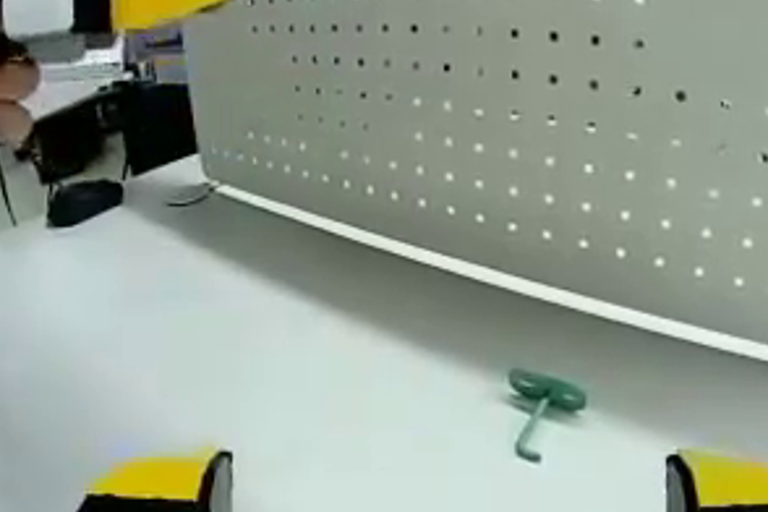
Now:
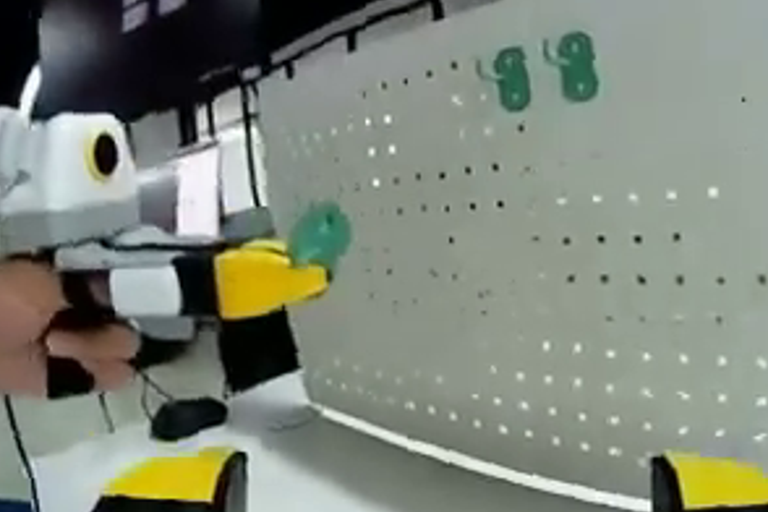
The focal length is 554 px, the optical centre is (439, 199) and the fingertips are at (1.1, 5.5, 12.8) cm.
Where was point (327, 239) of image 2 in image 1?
out of view
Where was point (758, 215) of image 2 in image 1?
[685, 26]
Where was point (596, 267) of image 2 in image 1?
[509, 38]
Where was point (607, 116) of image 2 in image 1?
out of view
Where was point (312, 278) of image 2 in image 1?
out of view
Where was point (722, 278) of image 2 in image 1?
[639, 86]
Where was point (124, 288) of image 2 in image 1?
[17, 7]
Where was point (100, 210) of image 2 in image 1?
out of view
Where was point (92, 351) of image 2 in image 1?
out of view
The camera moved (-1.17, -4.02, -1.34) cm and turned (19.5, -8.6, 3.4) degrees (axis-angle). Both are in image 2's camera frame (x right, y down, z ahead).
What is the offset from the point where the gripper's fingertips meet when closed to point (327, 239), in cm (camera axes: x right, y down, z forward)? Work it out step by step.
Match in image 1: out of view, so can't triangulate
Depth by eye ~ 24.0 cm
Right of the camera = (x - centre x) * depth / focal length = (327 - 439) * 24.0 / 554 = -4.9 cm
Down from the camera = (y - centre y) * depth / focal length = (239 - 199) * 24.0 / 554 = 1.7 cm
Offset = (right, down, depth) - fingertips = (-4.9, 1.7, 24.0) - (1.1, 5.5, 12.8) = (-6.0, -3.8, 11.2) cm
Would closing now pinch that exact spot? no
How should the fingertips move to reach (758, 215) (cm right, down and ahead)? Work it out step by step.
Match in image 1: (685, 26)
Lens distortion: too large to triangulate
Depth by eye ~ 27.2 cm
Right of the camera ~ 17.8 cm
Down from the camera ~ 0.9 cm
Offset = (right, down, depth) - fingertips = (17.8, 0.9, 27.2) - (1.1, 5.5, 12.8) = (16.7, -4.6, 14.4) cm
Would closing now pinch that exact spot? no
